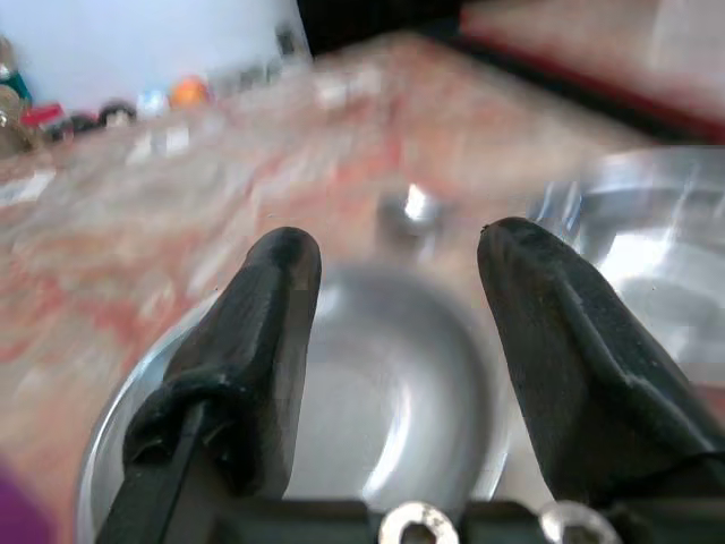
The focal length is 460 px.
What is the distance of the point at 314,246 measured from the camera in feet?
0.335

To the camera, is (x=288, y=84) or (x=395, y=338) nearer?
(x=395, y=338)

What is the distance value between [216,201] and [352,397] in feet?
0.991

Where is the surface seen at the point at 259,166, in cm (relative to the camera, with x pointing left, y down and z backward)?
(11.1, -10.9, -49.7)

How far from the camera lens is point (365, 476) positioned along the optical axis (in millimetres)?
184

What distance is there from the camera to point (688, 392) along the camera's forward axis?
0.060 m

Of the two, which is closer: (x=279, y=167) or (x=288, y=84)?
(x=279, y=167)

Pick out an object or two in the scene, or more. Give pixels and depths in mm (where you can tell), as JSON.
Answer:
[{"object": "bare plate", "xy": [374, 398], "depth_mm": 208}, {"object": "steel bowl", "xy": [636, 251]}]

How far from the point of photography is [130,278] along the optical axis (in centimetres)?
36.9

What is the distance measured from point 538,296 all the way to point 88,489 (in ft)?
0.640

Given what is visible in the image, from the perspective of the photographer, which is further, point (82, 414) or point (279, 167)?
point (279, 167)

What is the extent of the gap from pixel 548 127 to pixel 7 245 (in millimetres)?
551

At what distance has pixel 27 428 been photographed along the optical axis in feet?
0.856

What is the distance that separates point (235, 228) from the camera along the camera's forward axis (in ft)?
1.299

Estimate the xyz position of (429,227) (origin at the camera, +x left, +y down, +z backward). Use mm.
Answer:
(-46, -27, -313)

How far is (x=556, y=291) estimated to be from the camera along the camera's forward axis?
6.7 centimetres

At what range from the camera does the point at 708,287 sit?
218 millimetres
